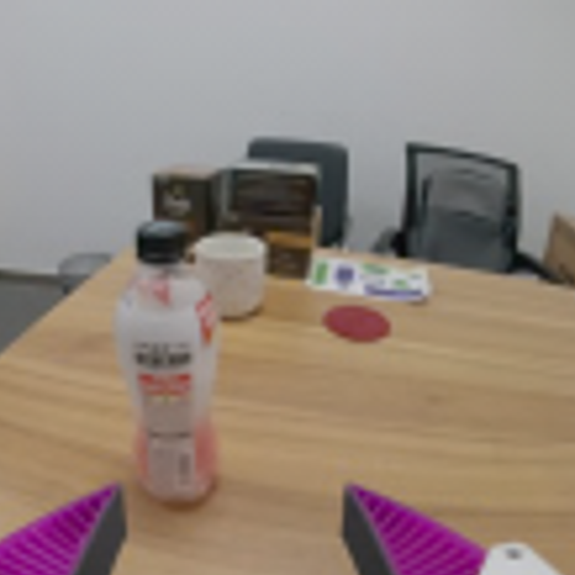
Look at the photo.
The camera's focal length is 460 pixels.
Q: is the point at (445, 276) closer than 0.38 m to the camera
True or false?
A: False
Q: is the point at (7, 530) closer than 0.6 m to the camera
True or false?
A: True
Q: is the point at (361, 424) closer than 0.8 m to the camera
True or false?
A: True
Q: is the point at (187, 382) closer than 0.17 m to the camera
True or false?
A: False
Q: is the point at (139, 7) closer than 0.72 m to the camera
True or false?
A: False
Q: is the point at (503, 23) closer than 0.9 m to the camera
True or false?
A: False
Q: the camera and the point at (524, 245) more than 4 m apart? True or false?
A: False
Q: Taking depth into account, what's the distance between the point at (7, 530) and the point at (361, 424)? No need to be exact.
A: 0.33 m
